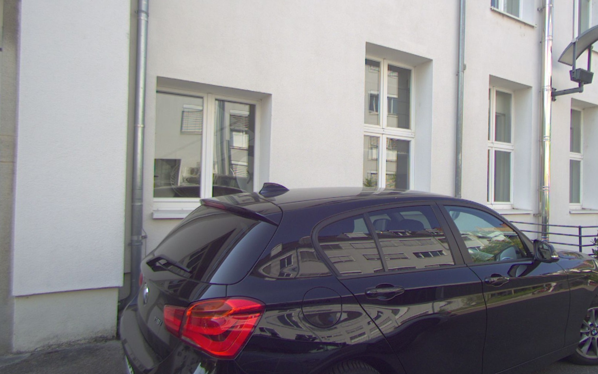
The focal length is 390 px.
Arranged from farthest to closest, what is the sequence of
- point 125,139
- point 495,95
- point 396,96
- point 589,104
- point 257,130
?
point 589,104, point 495,95, point 396,96, point 257,130, point 125,139

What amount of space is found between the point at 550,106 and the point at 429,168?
3773 millimetres

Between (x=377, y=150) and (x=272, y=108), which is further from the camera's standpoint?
(x=377, y=150)

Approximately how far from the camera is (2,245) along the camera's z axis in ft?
10.9

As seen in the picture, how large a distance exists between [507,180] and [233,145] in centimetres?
599

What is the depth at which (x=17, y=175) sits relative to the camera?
3.28 meters

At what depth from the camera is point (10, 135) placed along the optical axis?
10.8 feet

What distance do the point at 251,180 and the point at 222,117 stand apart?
4210 mm

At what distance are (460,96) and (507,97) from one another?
2069 millimetres

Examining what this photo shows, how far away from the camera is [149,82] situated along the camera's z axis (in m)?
4.60

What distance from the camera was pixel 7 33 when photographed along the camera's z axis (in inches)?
131

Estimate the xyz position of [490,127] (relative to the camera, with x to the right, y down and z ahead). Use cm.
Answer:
(383, -115, 747)

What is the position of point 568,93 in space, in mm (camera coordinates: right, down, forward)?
(5935, -1977, 8119)

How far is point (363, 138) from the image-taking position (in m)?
6.22

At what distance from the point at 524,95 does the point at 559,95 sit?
111 centimetres

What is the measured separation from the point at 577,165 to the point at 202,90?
9056 millimetres

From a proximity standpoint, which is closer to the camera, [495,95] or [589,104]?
[495,95]

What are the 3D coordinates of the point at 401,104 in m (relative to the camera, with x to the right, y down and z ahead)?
(1.97, -1.52, 7.28)

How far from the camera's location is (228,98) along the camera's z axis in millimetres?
5087

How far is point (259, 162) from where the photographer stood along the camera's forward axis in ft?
16.7

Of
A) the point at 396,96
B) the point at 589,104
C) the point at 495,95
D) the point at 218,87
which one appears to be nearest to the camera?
the point at 218,87

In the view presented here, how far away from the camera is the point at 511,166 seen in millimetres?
7772

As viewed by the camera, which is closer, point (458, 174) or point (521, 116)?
point (458, 174)
